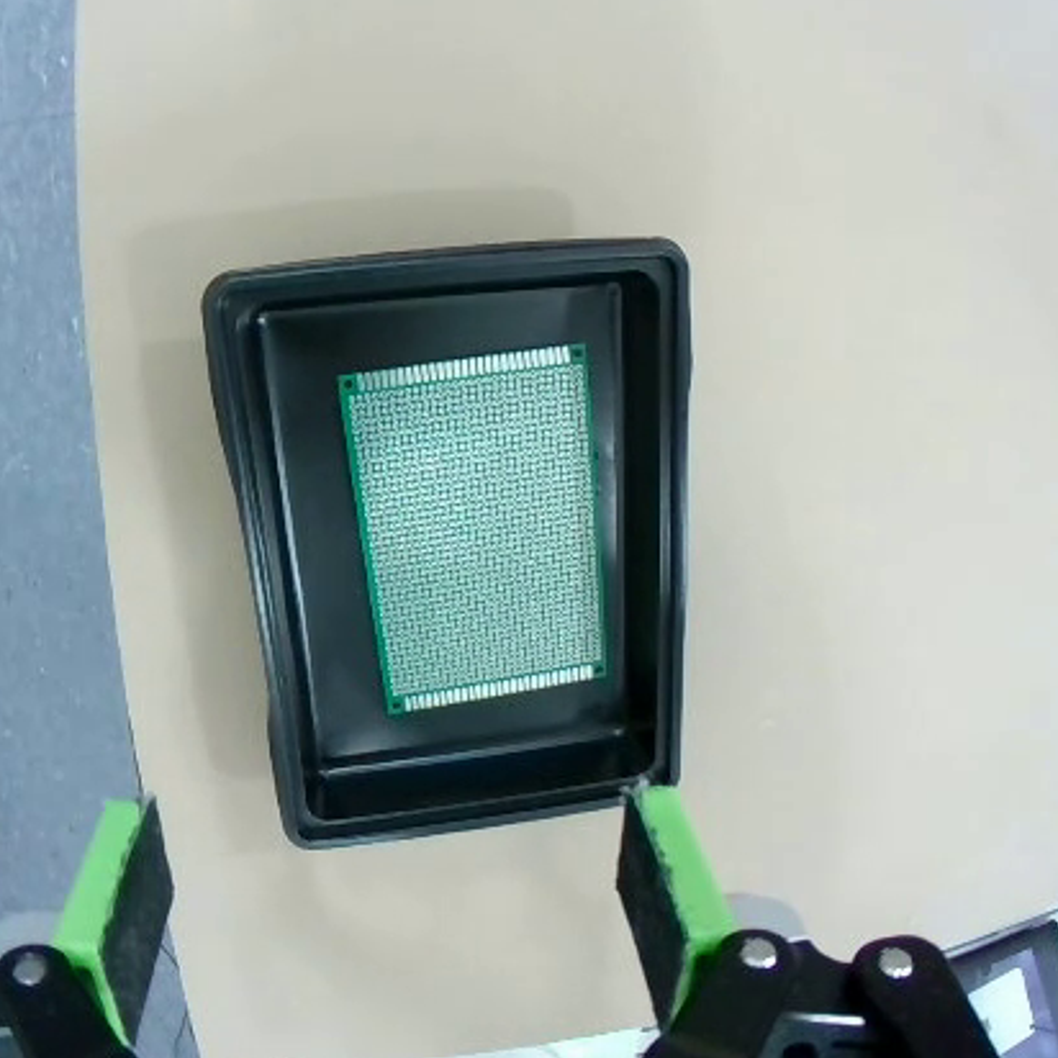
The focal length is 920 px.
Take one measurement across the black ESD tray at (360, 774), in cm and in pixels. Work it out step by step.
Actual size ≈ 13.1 cm
Edge pixels: (249, 562), (683, 513)
Apparent size = √((683 − 249)² + (562 − 513)²) = 437 px
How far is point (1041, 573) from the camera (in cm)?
33.9
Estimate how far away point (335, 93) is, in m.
0.257
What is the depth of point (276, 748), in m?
0.287
